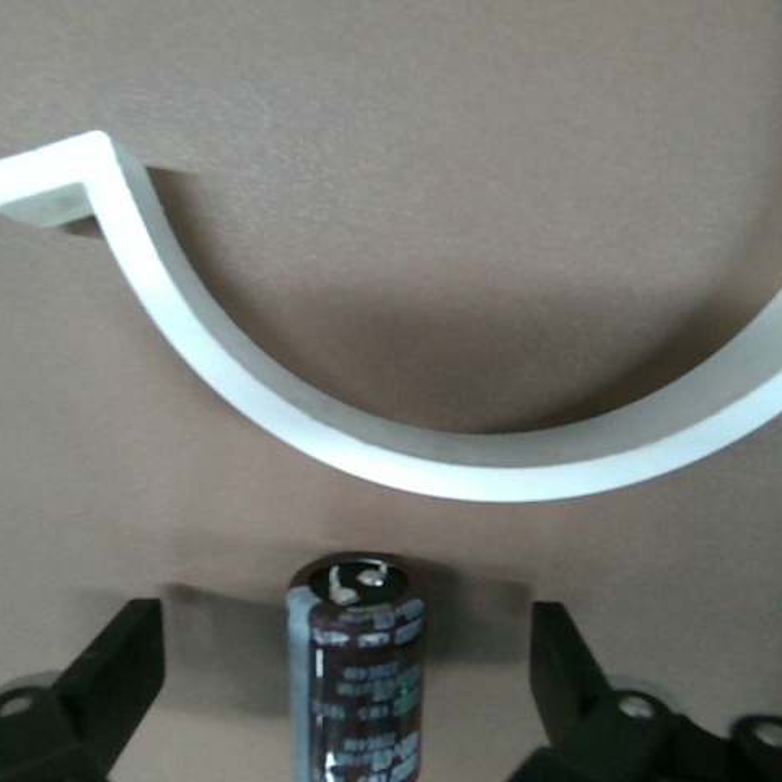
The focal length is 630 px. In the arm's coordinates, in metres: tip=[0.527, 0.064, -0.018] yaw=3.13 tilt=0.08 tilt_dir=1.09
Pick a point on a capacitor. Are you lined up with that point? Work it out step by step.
Capacitor: pixel (354, 603)
Where the gripper would land: (346, 636)
Gap right in the picture ~ 0.006 m
Gap up in the picture ~ 0.026 m
Picture right, in the arm's axes = (cos(yaw), sin(yaw)) = (cos(3.13), sin(3.13)) = (-1.000, 0.012)
Picture up, in the arm's axes = (-sin(yaw), cos(yaw)) = (-0.012, -1.000)
Move = gap right * picture right + gap up * picture up = 0.006 * (-1.000, 0.012) + 0.026 * (-0.012, -1.000) = (-0.006, -0.026) m
Target = tip + move = (0.527, 0.064) + (-0.006, -0.026) = (0.521, 0.038) m
Distance to move = sqrt((-0.006)**2 + (-0.026)**2) = 0.027 m
Lined up (within 0.02 m)? 0.027 >= 0.02, so no
